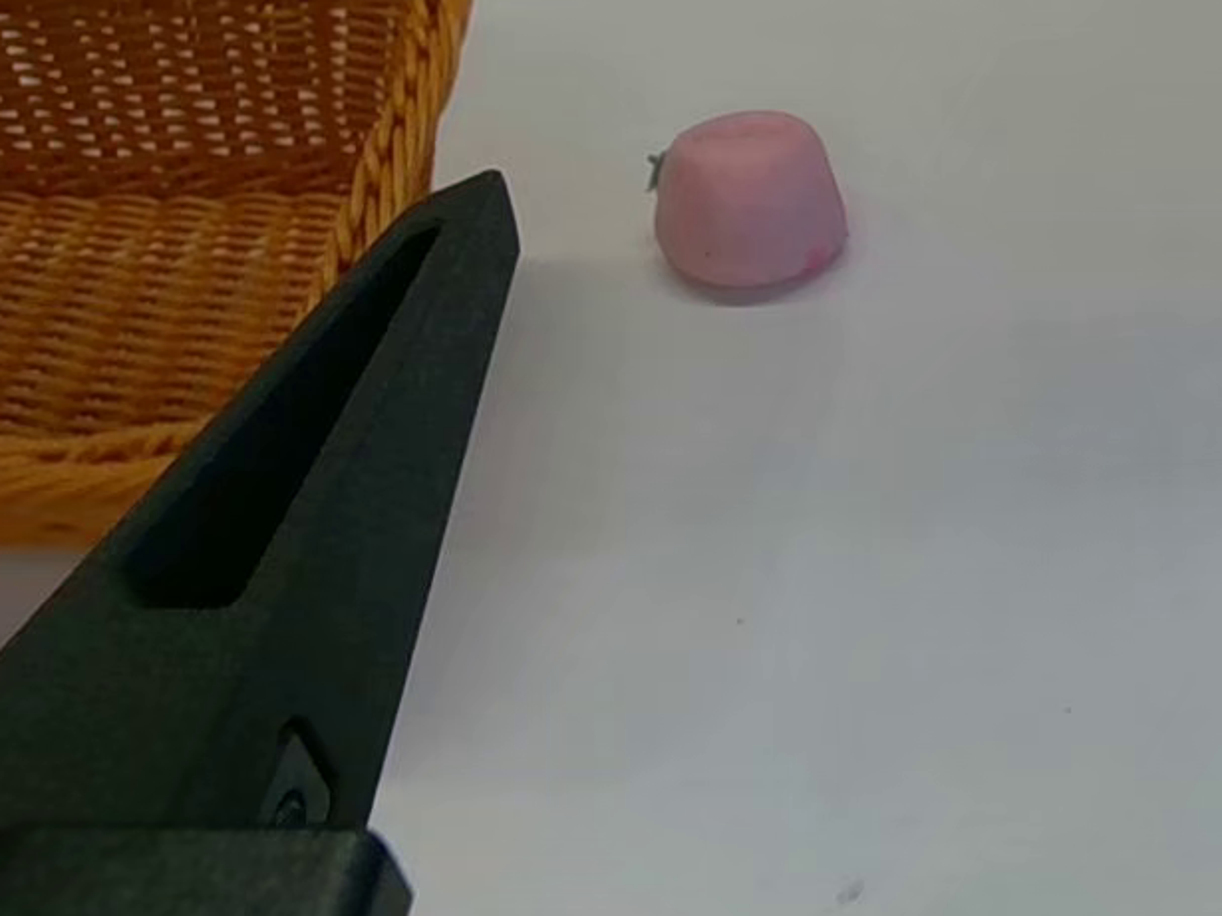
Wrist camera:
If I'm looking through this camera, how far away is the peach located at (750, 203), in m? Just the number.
0.426
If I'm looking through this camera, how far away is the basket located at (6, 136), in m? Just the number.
0.470
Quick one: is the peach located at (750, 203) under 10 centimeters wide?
yes
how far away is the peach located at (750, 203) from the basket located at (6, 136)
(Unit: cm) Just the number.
28.6
